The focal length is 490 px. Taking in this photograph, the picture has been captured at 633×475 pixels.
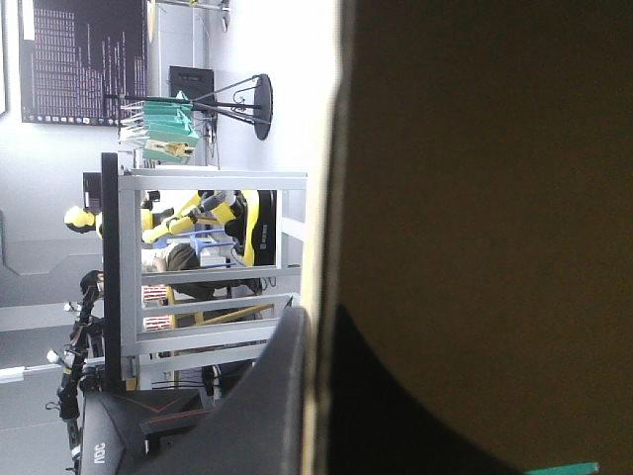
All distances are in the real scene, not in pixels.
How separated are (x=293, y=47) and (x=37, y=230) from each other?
3006mm

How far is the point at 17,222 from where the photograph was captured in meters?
4.37

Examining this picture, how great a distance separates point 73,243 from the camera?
449.6 centimetres

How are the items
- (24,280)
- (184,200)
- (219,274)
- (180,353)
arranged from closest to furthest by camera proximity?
(180,353), (219,274), (184,200), (24,280)

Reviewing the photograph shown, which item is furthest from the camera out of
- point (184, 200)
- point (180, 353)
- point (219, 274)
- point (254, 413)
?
point (184, 200)

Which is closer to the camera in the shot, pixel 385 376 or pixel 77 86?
pixel 385 376

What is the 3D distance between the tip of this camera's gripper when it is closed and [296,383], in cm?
3.8

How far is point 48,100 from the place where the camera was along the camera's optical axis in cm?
443.9

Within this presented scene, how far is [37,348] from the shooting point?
13.454ft

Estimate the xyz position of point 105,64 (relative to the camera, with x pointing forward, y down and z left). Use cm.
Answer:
(455.7, -137.3, 191.3)

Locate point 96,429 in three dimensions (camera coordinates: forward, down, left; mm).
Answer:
(1216, 534, 532)

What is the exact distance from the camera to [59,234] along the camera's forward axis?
14.652 feet

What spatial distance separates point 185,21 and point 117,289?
3.92 m

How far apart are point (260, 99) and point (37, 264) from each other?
2640mm

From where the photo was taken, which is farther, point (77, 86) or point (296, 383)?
point (77, 86)

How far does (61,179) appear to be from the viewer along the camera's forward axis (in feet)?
14.63

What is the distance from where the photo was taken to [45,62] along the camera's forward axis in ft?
14.48

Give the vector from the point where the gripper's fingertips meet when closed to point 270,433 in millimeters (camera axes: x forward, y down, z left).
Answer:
(-53, -1, 7)

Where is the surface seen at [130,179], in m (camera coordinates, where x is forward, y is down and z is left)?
(1.472, -0.101, 0.547)

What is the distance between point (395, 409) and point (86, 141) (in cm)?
494.9

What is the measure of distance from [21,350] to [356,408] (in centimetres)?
478.8

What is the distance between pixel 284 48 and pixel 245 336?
2.11 m

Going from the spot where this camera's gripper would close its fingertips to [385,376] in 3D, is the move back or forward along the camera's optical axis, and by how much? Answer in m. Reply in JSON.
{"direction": "back", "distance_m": 0.036}

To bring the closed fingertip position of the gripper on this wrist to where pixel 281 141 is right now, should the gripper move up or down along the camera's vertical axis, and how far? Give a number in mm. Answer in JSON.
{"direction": "up", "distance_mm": 492}

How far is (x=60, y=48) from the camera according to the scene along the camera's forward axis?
4.44m

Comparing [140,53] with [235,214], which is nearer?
[235,214]

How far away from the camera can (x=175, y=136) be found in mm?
3105
